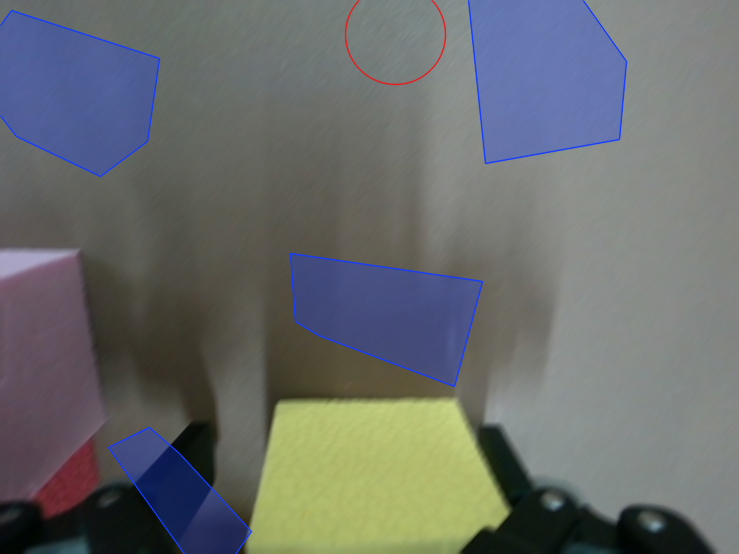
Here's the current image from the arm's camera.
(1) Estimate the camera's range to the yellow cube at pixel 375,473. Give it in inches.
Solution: From the viewpoint of this photo, the yellow cube at pixel 375,473 is 4.6 in away.
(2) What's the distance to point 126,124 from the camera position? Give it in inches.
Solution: The range from the camera to point 126,124 is 5.0 in.
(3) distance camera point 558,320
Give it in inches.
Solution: Measured from the camera, point 558,320 is 5.7 in away.
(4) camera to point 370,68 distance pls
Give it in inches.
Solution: The range from the camera to point 370,68 is 4.9 in.
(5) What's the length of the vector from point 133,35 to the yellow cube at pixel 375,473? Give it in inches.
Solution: A straight line from point 133,35 to the yellow cube at pixel 375,473 would be 5.3 in long.
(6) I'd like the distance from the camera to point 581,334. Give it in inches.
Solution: Along the camera's viewing axis, point 581,334 is 5.8 in out.
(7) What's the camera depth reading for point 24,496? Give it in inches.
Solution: In this image, the depth of point 24,496 is roughly 4.5 in.
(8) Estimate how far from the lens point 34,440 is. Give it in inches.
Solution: Point 34,440 lies at roughly 4.6 in from the camera.
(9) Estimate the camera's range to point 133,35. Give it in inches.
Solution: The scene depth at point 133,35 is 4.8 in.
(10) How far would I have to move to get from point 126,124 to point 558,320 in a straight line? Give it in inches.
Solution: The segment joining point 126,124 and point 558,320 has a length of 5.7 in.
